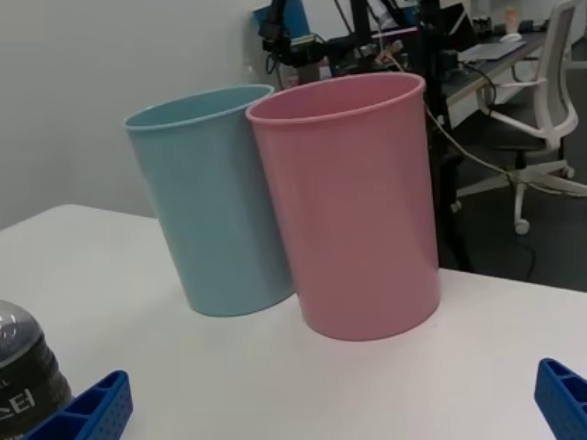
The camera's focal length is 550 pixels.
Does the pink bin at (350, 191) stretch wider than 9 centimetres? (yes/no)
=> Yes.
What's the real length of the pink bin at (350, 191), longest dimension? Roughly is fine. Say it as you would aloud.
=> Twenty-seven centimetres.
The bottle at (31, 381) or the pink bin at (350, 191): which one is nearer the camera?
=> The bottle.
